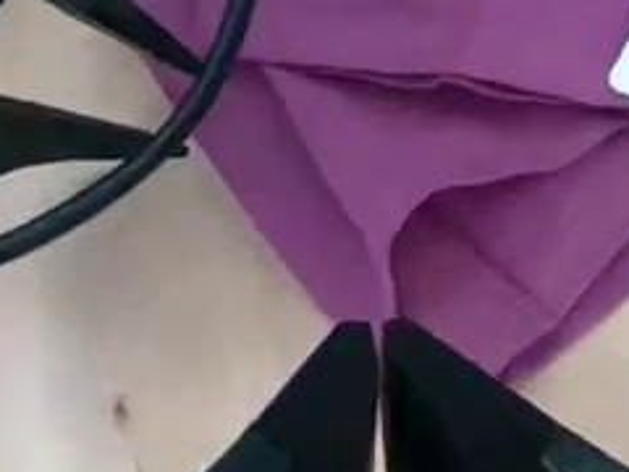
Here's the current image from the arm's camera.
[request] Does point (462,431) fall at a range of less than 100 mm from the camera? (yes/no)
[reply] yes
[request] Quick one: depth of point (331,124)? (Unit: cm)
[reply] 28.0 cm
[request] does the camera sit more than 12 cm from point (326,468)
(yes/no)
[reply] no
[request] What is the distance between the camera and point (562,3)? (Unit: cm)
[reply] 26.0 cm
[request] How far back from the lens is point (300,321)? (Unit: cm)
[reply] 28.3 cm
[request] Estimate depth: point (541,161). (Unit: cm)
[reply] 25.0 cm
